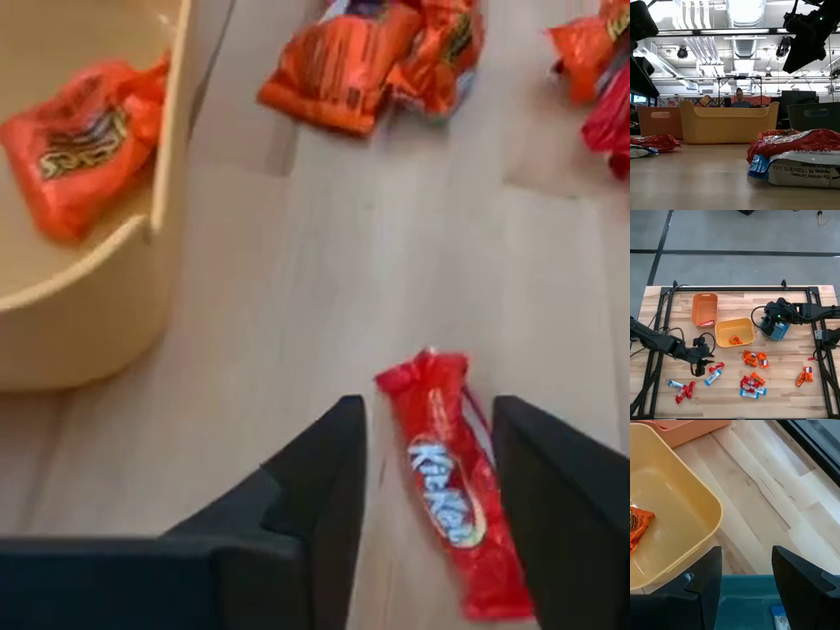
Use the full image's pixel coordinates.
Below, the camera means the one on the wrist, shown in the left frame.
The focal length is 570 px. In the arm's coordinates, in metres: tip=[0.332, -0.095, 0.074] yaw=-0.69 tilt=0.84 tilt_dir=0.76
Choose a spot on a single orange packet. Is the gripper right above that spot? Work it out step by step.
Single orange packet: at (77, 144)
Going straight down, the gripper lands at: (378, 498)
Gap right in the image ≈ -0.109 m
Gap up in the image ≈ 0.112 m
Image right, in the arm's axes = (cos(yaw), sin(yaw)) = (cos(-0.69), sin(-0.69)) = (0.771, -0.637)
Image up, in the arm's axes = (-sin(yaw), cos(yaw)) = (0.637, 0.771)
Move = gap right × image right + gap up × image up = -0.109 × (0.771, -0.637) + 0.112 × (0.637, 0.771) = (-0.013, 0.156) m
Goal = tip + move = (0.332, -0.095) + (-0.013, 0.156) = (0.319, 0.061) m
Length of the move = √((-0.013)² + 0.156²) = 0.157 m
Lined up (within 0.02 m)? 0.157 ≥ 0.02, so no
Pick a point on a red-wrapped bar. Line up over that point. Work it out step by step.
Red-wrapped bar: at (452, 505)
Going straight down, the gripper lands at: (378, 498)
Gap right in the image ≈ 0.019 m
Gap up in the image ≈ -0.005 m
Image right, in the arm's axes = (cos(yaw), sin(yaw)) = (cos(-0.69), sin(-0.69)) = (0.771, -0.637)
Image up, in the arm's axes = (-sin(yaw), cos(yaw)) = (0.637, 0.771)
Move = gap right × image right + gap up × image up = 0.019 × (0.771, -0.637) + (-0.005) × (0.637, 0.771) = (0.011, -0.016) m
Goal = tip + move = (0.332, -0.095) + (0.011, -0.016) = (0.343, -0.111) m
Length of the move = √(0.011² + (-0.016)²) = 0.019 m
Lined up to begin with (within 0.02 m)? 0.019 < 0.02, so yes
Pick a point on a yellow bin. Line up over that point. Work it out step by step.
Yellow bin: at (25, 333)
Going straight down, the gripper lands at: (378, 498)
Gap right in the image ≈ -0.085 m
Gap up in the image ≈ 0.020 m
Image right, in the arm's axes = (cos(yaw), sin(yaw)) = (cos(-0.69), sin(-0.69)) = (0.771, -0.637)
Image up, in the arm's axes = (-sin(yaw), cos(yaw)) = (0.637, 0.771)
Move = gap right × image right + gap up × image up = -0.085 × (0.771, -0.637) + 0.020 × (0.637, 0.771) = (-0.053, 0.070) m
Goal = tip + move = (0.332, -0.095) + (-0.053, 0.070) = (0.279, -0.025) m
Length of the move = √((-0.053)² + 0.070²) = 0.088 m
Lined up to begin with (within 0.02 m)? 0.088 ≥ 0.02, so no
